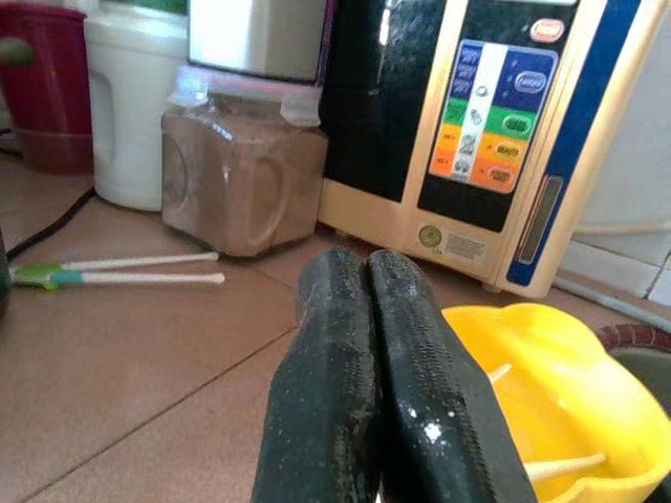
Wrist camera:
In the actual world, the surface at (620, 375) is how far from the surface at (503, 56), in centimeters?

22.5

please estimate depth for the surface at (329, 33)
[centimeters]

36.8

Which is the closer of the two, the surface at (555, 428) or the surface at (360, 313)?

surface at (360, 313)

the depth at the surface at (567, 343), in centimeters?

22.8

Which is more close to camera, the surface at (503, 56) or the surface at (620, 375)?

surface at (620, 375)

